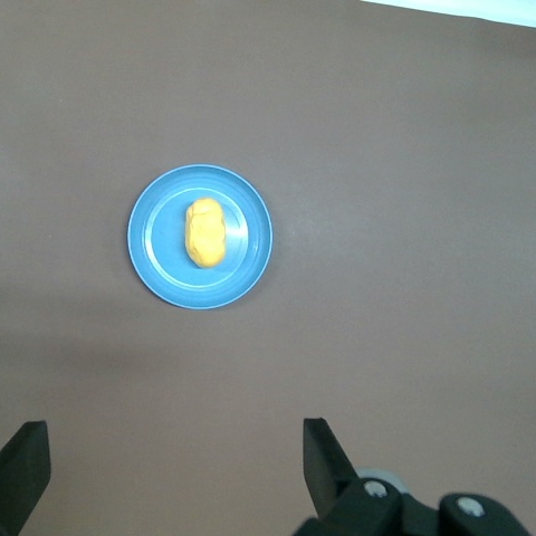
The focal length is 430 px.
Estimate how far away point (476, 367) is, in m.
0.638
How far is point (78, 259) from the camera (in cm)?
60.8
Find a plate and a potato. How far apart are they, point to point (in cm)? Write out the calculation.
Plate: at (156, 240), depth: about 60.4 cm
Potato: at (204, 233), depth: about 56.2 cm
Offset in the image plane: about 6.7 cm
Depth offset = 60.4 - 56.2 = 4.2 cm
Total distance = sqrt(offset in the image plane^2 + depth offset^2) = sqrt(6.7^2 + 4.2^2) = 7.9 cm
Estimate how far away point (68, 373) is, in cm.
61.4
